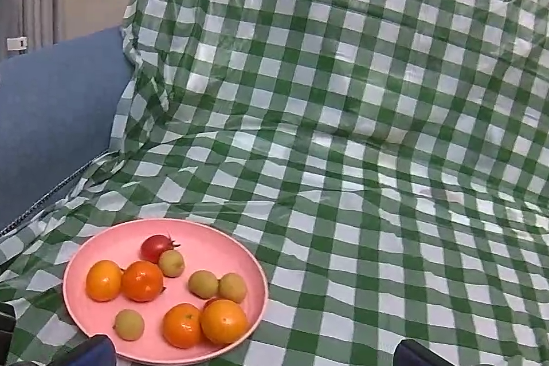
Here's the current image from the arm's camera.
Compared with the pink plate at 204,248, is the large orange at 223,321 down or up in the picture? down
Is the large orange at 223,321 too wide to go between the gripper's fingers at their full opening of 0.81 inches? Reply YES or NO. YES.
